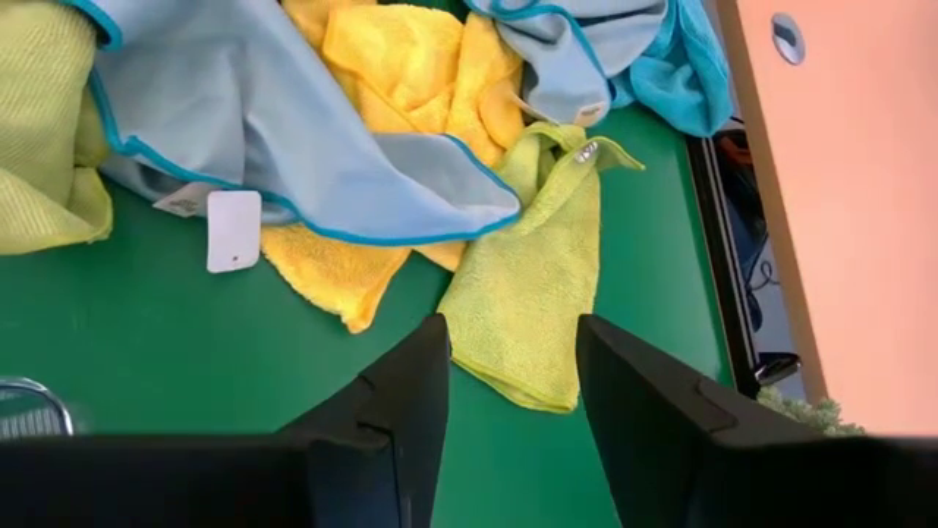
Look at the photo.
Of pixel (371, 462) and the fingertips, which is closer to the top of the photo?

The fingertips.

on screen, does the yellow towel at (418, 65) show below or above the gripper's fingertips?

Above.

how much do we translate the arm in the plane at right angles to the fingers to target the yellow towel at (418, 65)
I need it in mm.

Left: 48 mm; up: 71 mm.

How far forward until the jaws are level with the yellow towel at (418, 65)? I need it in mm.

303 mm.

